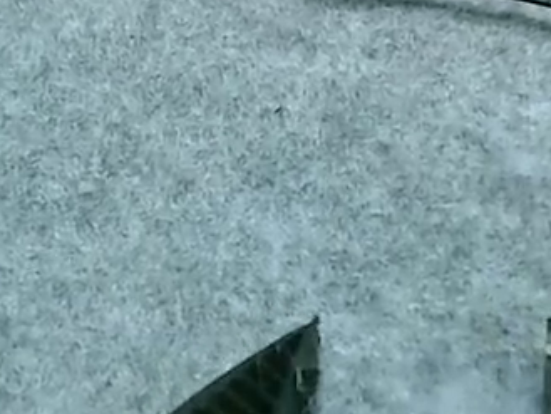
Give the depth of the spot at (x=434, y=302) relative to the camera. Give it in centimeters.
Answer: 13.6
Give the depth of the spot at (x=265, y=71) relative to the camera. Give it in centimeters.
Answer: 15.9
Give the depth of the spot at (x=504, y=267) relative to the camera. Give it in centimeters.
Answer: 13.1
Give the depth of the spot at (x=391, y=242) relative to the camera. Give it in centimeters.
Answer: 14.1
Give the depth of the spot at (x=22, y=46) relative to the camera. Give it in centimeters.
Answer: 19.0
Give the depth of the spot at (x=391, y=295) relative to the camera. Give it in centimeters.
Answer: 14.0
